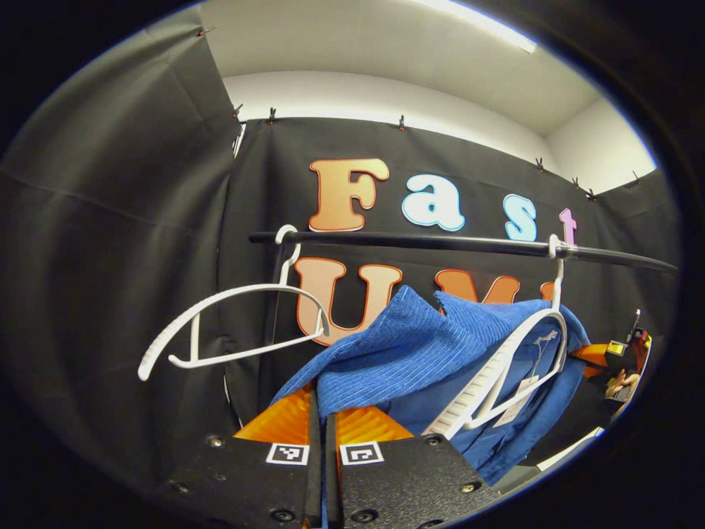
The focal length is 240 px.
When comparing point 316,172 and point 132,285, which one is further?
point 316,172

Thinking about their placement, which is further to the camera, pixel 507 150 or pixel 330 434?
pixel 507 150

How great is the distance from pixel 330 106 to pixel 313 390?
4.376ft

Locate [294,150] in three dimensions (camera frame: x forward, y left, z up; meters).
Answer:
(0.858, 0.228, 0.543)

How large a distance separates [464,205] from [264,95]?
4.065 ft

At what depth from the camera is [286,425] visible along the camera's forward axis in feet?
0.252

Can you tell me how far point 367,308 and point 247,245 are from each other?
1.614ft

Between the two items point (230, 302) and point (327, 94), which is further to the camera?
point (327, 94)

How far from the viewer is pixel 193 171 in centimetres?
55.7

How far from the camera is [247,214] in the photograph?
0.801 meters

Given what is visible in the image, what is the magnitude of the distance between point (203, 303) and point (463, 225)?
861mm

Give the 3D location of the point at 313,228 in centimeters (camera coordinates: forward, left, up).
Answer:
(78.4, 13.2, 14.1)

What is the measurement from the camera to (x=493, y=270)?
78.2cm

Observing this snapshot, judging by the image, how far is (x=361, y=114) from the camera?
97.7 centimetres

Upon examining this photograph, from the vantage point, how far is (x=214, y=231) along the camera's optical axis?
28.27 inches

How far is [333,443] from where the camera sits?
0.217ft

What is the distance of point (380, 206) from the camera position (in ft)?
2.652

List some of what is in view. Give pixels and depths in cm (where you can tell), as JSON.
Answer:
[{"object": "blue garment", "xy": [396, 353], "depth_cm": 13.2}, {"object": "white hanger", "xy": [506, 370]}, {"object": "dark rail", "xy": [443, 242], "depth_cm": 24.9}]
